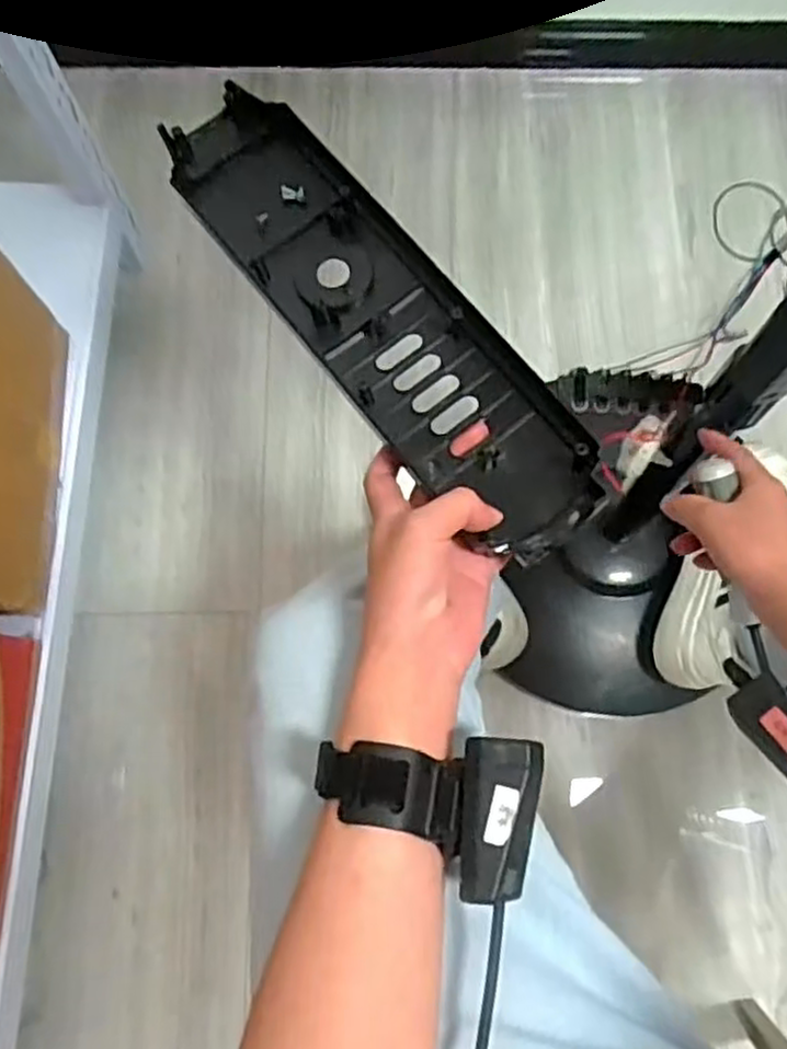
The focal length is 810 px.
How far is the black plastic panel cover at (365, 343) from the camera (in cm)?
48.9
